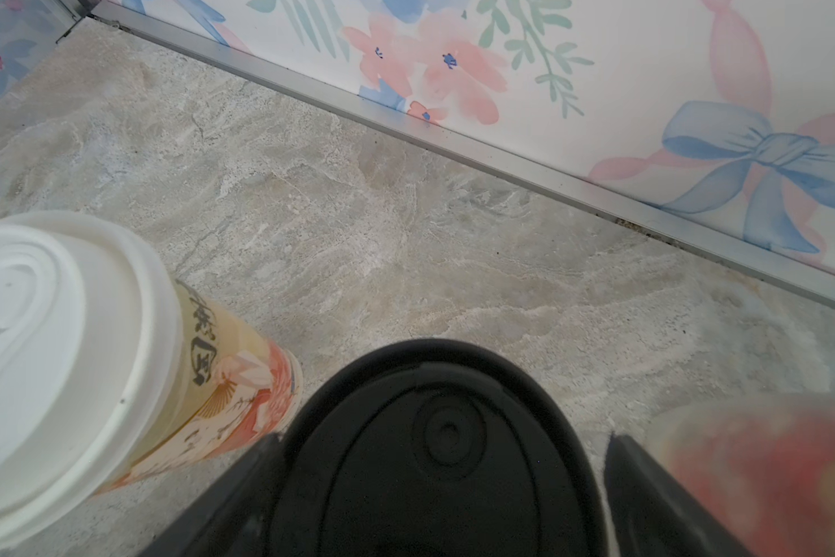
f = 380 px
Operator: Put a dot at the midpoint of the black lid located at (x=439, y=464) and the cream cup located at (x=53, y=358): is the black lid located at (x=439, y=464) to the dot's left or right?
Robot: right
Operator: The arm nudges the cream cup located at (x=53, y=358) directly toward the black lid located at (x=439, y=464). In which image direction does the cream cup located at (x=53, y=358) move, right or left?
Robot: right
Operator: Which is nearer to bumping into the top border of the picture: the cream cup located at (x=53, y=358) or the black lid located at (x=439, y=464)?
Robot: the cream cup
